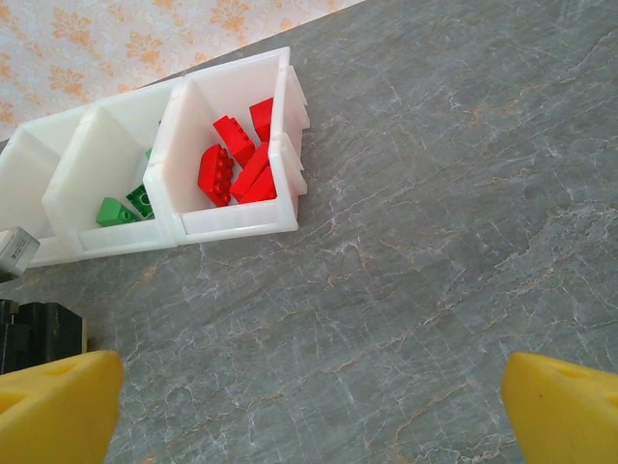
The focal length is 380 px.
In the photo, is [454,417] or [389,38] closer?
[454,417]

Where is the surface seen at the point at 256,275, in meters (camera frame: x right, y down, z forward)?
(-0.051, 0.042, 0.341)

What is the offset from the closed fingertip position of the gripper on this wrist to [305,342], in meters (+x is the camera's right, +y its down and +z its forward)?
(-0.006, 0.054, 0.203)

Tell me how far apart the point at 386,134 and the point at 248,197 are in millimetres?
152

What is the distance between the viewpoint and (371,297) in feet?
0.978

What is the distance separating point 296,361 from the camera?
0.290 meters

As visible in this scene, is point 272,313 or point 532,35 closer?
point 272,313

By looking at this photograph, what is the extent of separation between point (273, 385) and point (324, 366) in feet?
0.139

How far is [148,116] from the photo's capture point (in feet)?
1.434

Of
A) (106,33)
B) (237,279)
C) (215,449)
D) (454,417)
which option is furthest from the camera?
(106,33)

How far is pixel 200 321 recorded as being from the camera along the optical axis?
335mm

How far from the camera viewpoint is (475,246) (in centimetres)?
29.2

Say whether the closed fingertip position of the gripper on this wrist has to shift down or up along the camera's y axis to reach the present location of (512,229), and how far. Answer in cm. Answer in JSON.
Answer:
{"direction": "up", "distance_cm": 3.5}

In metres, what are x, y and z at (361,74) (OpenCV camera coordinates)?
(0.056, -0.178, 0.436)

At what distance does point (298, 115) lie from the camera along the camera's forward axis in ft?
1.265

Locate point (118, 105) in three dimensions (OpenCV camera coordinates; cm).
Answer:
(-22.2, -14.0, 42.7)

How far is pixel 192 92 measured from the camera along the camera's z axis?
0.390m

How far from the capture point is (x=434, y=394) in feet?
0.820

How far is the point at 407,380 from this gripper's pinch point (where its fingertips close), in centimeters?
19.2

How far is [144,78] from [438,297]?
56.4cm

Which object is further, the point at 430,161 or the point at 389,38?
the point at 389,38

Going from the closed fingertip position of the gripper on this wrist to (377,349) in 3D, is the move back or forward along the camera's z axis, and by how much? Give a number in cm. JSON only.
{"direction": "forward", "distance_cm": 18.3}

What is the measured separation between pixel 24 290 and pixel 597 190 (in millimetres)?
574

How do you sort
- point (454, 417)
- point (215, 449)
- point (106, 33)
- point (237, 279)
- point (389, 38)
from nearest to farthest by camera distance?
point (454, 417)
point (215, 449)
point (237, 279)
point (389, 38)
point (106, 33)

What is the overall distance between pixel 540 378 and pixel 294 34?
0.544 metres

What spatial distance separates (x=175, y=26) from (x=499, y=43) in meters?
0.434

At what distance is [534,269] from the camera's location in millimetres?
270
